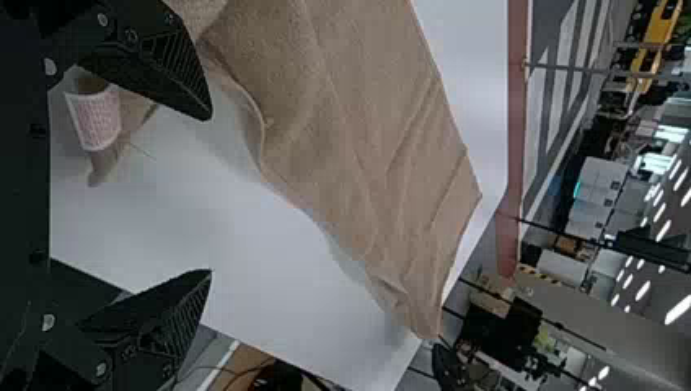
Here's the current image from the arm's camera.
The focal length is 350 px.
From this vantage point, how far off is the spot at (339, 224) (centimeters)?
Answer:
37.5 cm
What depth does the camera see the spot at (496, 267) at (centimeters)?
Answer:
539.9 cm
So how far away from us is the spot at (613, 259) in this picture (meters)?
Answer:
10.410 m
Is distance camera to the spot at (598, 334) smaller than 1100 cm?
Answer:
yes
